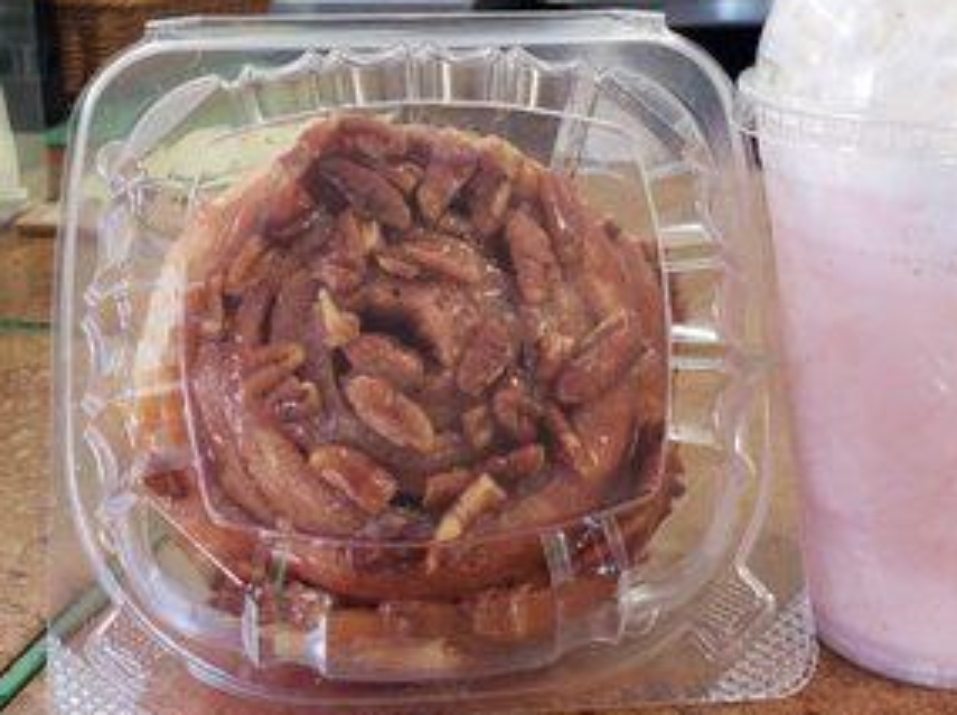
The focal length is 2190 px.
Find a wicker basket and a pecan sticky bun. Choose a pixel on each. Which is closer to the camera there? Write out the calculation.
Wicker basket: at (146, 5), depth ≈ 108.6 cm
Pecan sticky bun: at (411, 387), depth ≈ 46.7 cm
Compare the depths: 46.7 < 108.6
Closer to the camera: pecan sticky bun
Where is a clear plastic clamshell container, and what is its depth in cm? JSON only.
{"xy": [418, 350], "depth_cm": 47.0}
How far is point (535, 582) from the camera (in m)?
0.472
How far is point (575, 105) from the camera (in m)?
0.514
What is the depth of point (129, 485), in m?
0.483
